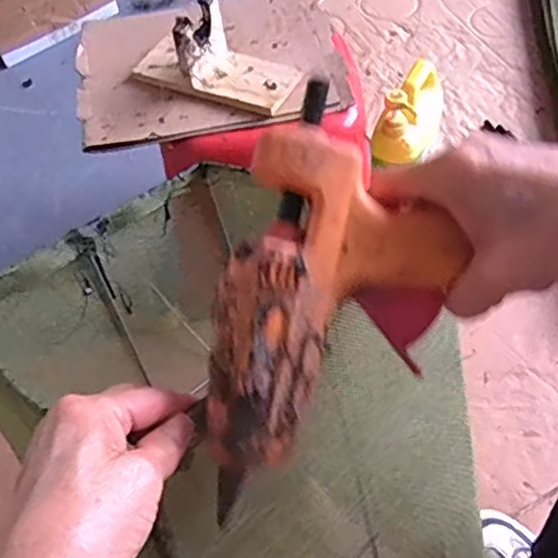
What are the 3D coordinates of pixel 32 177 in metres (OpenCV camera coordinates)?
(-0.433, -0.178, 1.198)

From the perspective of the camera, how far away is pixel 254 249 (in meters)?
0.312

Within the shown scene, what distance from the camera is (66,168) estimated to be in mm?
1204

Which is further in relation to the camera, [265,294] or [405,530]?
[405,530]

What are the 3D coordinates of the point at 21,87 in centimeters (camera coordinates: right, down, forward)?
(-50.6, -37.7, 134.2)

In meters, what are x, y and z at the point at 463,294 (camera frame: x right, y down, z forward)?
(0.086, 0.007, 0.314)

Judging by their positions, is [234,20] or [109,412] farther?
[234,20]

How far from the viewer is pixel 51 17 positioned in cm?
139.0

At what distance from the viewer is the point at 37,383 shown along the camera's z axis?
569mm

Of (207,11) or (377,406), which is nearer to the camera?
(377,406)

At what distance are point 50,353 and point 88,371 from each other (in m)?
0.042

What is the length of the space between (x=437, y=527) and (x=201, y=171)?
368 mm

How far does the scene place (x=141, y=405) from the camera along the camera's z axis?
30.3 cm

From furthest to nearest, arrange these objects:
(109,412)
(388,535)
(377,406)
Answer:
(388,535)
(377,406)
(109,412)

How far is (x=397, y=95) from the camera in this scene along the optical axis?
865 millimetres

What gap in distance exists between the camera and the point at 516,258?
0.969 feet

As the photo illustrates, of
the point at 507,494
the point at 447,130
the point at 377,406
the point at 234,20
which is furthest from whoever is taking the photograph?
the point at 447,130

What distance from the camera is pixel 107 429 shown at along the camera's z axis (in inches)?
11.08

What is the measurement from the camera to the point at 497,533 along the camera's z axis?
0.711m

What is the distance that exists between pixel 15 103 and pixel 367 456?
1.120m

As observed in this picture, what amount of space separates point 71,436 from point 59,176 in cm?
100.3

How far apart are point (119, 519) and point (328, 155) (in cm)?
18.1

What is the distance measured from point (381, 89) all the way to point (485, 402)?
65.5cm
